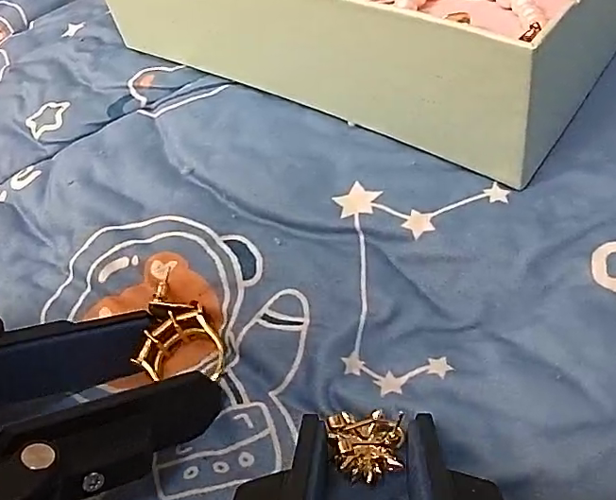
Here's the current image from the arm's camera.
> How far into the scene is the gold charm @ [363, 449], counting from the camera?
around 4.7 in
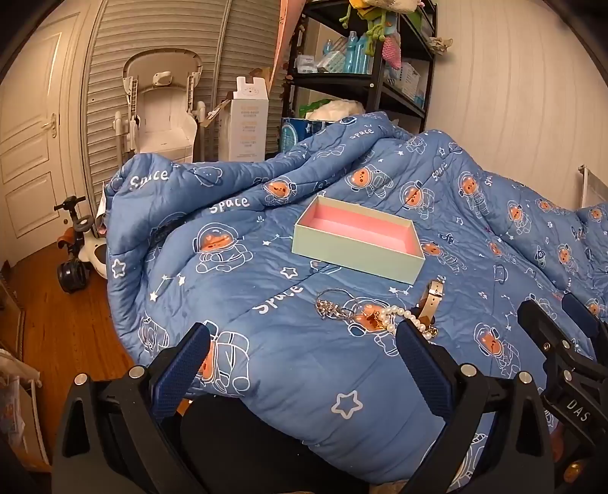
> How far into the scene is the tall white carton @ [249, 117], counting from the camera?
around 23.4 in
